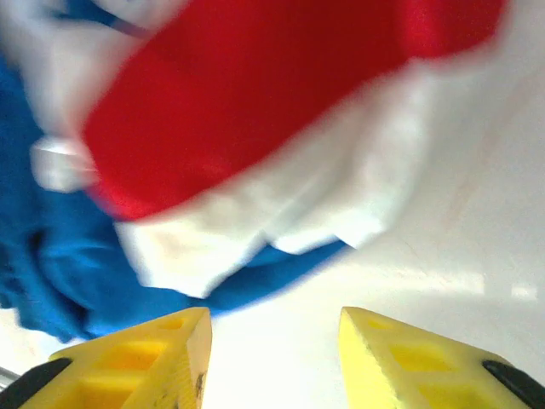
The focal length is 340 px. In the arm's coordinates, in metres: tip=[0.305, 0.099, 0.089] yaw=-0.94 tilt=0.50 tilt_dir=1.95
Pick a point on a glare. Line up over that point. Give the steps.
Glare: at (477, 281)
Where the gripper would land: (346, 233)
Offset right in the image ≈ 0.054 m
Offset up in the image ≈ -0.011 m
Image right, in the arm's axes = (cos(yaw), sin(yaw)) = (cos(-0.94), sin(-0.94)) = (0.590, -0.808)
Image up, in the arm's axes = (-sin(yaw), cos(yaw)) = (0.808, 0.590)
Move = offset right × image right + offset up × image up = 0.054 × (0.590, -0.808) + (-0.011) × (0.808, 0.590) = (0.023, -0.050) m
New position = tip + move = (0.305, 0.099) + (0.023, -0.050) = (0.328, 0.049) m
Length of the move = √(0.023² + (-0.050)²) = 0.055 m
Lined up to begin with (within 0.02 m)? 0.055 ≥ 0.02, so no
